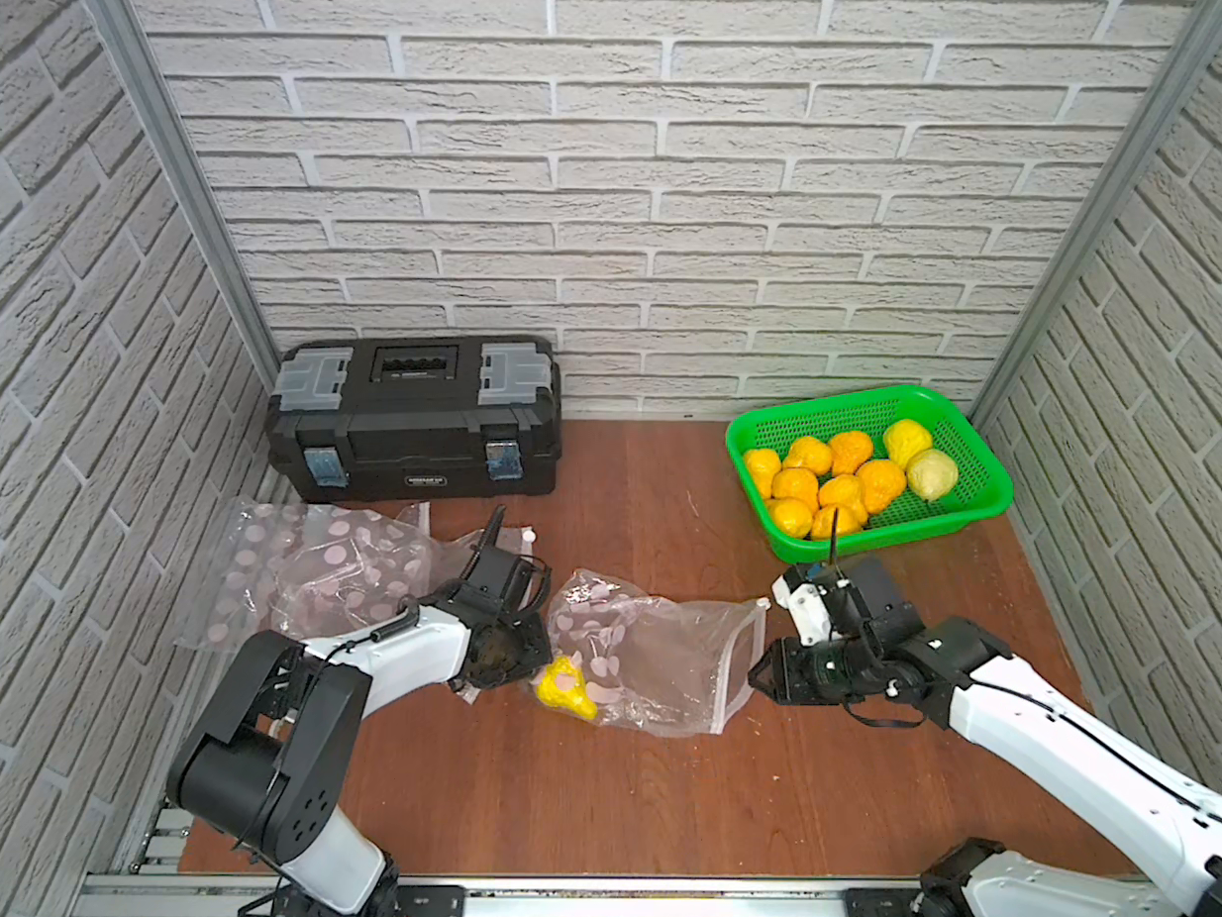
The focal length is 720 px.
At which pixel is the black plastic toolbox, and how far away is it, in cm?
(421, 416), 99.2 cm
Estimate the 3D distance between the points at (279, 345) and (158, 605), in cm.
45.7
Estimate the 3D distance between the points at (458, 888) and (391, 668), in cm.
36.9
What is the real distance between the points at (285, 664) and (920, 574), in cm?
86.3
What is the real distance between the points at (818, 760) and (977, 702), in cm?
37.9
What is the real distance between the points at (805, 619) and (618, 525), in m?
0.39
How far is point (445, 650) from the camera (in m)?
0.66
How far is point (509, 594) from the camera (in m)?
0.77
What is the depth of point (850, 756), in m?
0.88
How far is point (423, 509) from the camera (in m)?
1.05
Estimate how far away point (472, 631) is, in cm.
67.0
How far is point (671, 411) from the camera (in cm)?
125.6
